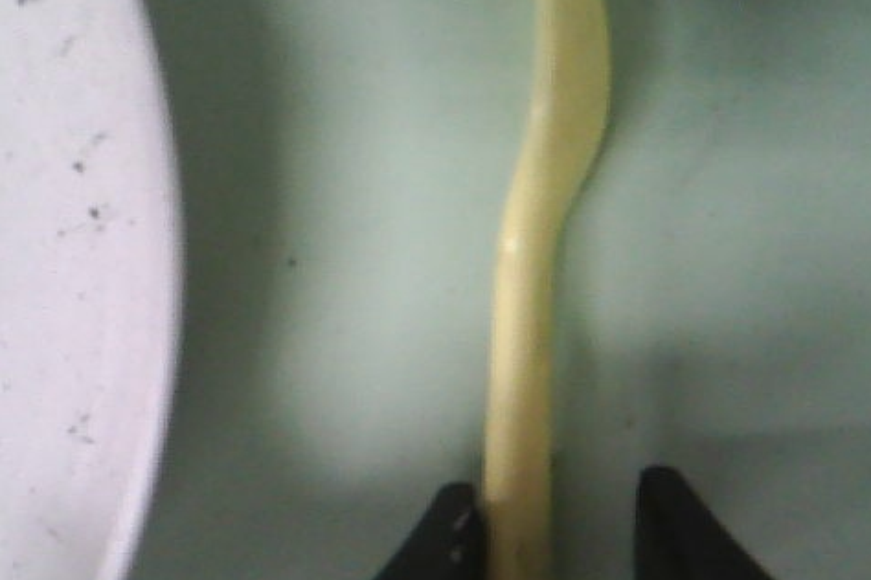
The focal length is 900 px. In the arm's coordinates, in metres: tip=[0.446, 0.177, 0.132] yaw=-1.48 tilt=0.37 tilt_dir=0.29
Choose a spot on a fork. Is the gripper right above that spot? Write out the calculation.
Fork: at (526, 338)
Where the gripper would land: (575, 541)
Offset right in the image ≈ -0.006 m
Offset up in the image ≈ 0.028 m
Image right, in the arm's axes = (cos(yaw), sin(yaw)) = (cos(-1.48), sin(-1.48)) = (0.091, -0.996)
Image up, in the arm's axes = (-sin(yaw), cos(yaw)) = (0.996, 0.091)
Move = offset right × image right + offset up × image up = -0.006 × (0.091, -0.996) + 0.028 × (0.996, 0.091) = (0.027, 0.009) m
New position = tip + move = (0.446, 0.177) + (0.027, 0.009) = (0.473, 0.186) m
Length of the move = √(0.027² + 0.009²) = 0.028 m
Lined up (within 0.02 m)? 0.028 ≥ 0.02, so no
